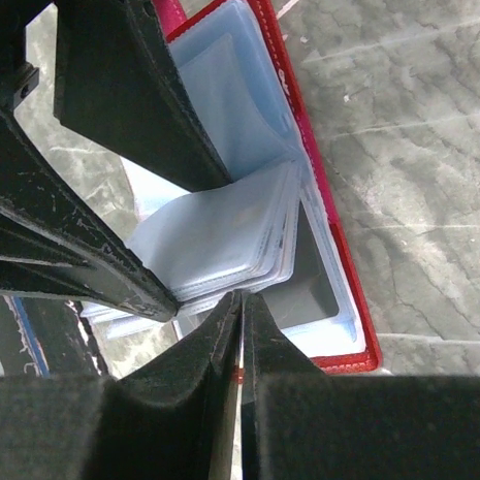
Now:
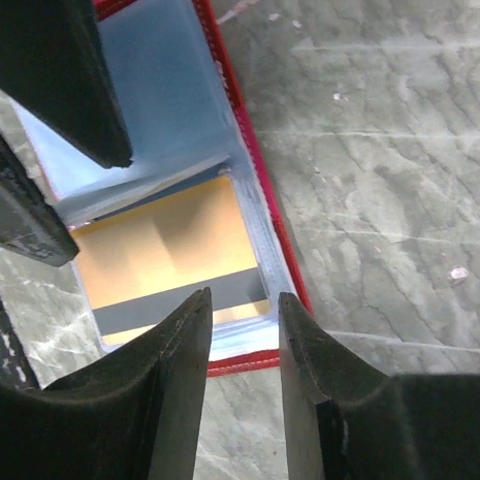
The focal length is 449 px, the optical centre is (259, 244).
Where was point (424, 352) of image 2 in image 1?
[468, 350]
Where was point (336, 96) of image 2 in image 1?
[345, 98]
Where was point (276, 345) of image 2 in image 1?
[317, 351]
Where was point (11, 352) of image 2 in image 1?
[99, 373]
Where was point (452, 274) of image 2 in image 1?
out of view
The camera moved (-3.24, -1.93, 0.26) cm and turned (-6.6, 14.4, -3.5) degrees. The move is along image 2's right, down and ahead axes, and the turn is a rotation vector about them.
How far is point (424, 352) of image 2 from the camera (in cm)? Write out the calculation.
In image 1: (468, 350)
Lens distortion: small
With the camera's turn undone = (468, 350) rotated by (6.6, -14.4, 3.5) degrees = (335, 299)
Parallax in x = 335 - 424 = -89 px
Pixels from centre = 335 - 259 = 76 px
Depth = (focal length * move right - pixels from centre * move ahead) / parallax = (449 * (-3.24) - 76 * 0.26) / (-89) = (-1454.76 - 19.76) / (-89) = -1474.52 / (-89) = 16.6 cm
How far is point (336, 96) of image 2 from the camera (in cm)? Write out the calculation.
In image 1: (345, 98)
Lens distortion: small
With the camera's turn undone = (345, 98) rotated by (6.6, -14.4, 3.5) degrees = (243, 44)
Parallax in x = 243 - 336 = -93 px
Pixels from centre = 243 - 259 = -16 px
Depth = (focal length * move right - pixels from centre * move ahead) / parallax = (449 * (-3.24) - (-16) * 0.26) / (-93) = (-1454.76 - (-4.16)) / (-93) = -1450.6 / (-93) = 15.6 cm
